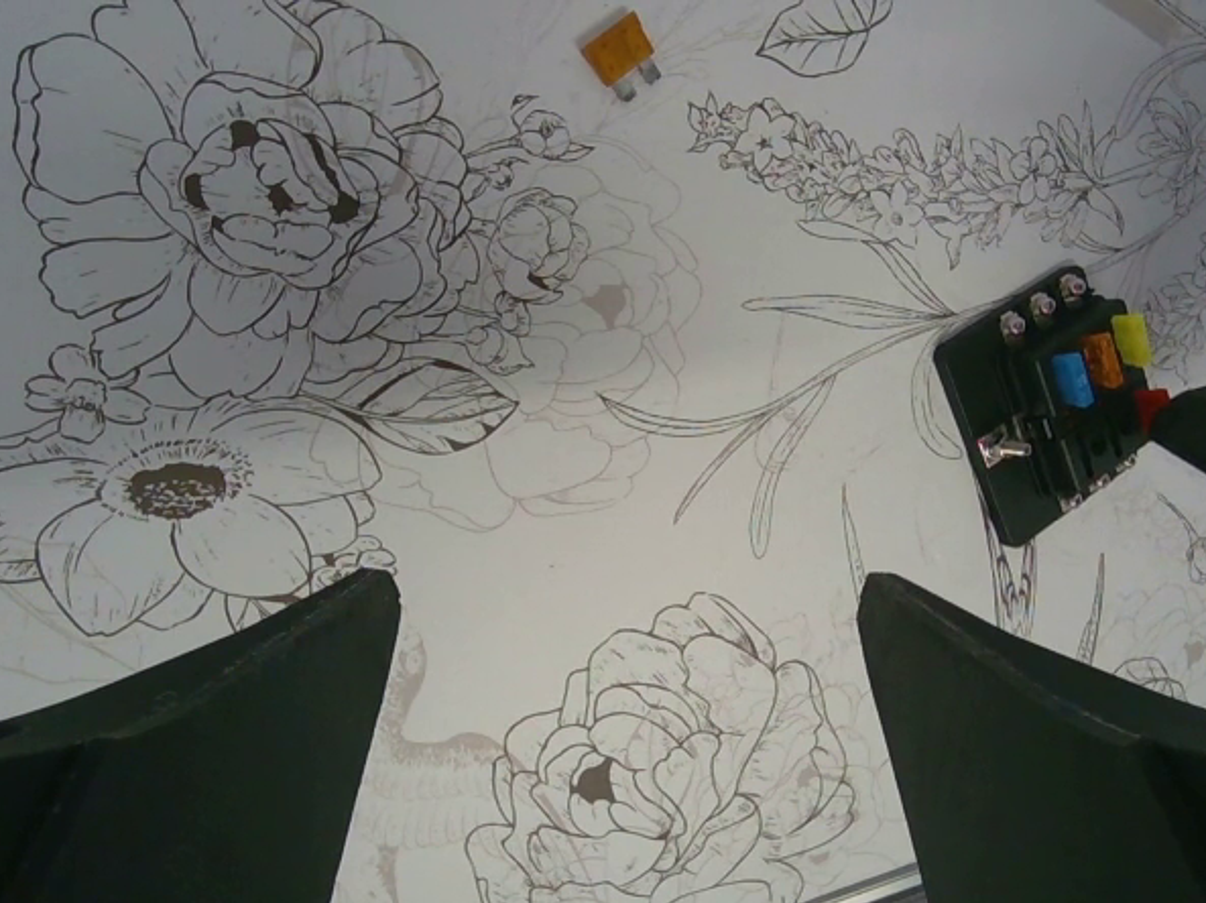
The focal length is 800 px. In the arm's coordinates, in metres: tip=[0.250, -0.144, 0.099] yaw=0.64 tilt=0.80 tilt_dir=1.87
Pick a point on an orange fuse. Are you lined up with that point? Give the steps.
Orange fuse: at (619, 51)
Spot straight below the gripper: (508, 509)
Offset right in the picture ≈ 0.034 m
Offset up in the picture ≈ 0.132 m
Picture right, in the arm's axes = (cos(yaw), sin(yaw)) = (cos(0.64), sin(0.64)) = (0.802, 0.597)
Picture up, in the arm's axes = (-sin(yaw), cos(yaw)) = (-0.597, 0.802)
Move = offset right × picture right + offset up × picture up = 0.034 × (0.802, 0.597) + 0.132 × (-0.597, 0.802) = (-0.052, 0.126) m
Target = tip + move = (0.250, -0.144) + (-0.052, 0.126) = (0.198, -0.018) m
Length of the move = √((-0.052)² + 0.126²) = 0.136 m
Lined up (within 0.02 m)? 0.136 ≥ 0.02, so no
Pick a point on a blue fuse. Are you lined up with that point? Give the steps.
Blue fuse: at (1070, 367)
Spot straight below the gripper: (508, 509)
Offset right in the picture ≈ 0.187 m
Offset up in the picture ≈ 0.044 m
Picture right, in the arm's axes = (cos(yaw), sin(yaw)) = (cos(0.64), sin(0.64)) = (0.802, 0.597)
Picture up, in the arm's axes = (-sin(yaw), cos(yaw)) = (-0.597, 0.802)
Move = offset right × picture right + offset up × picture up = 0.187 × (0.802, 0.597) + 0.044 × (-0.597, 0.802) = (0.124, 0.147) m
Target = tip + move = (0.250, -0.144) + (0.124, 0.147) = (0.374, 0.003) m
Length of the move = √(0.124² + 0.147²) = 0.192 m
Lined up (within 0.02 m)? 0.192 ≥ 0.02, so no
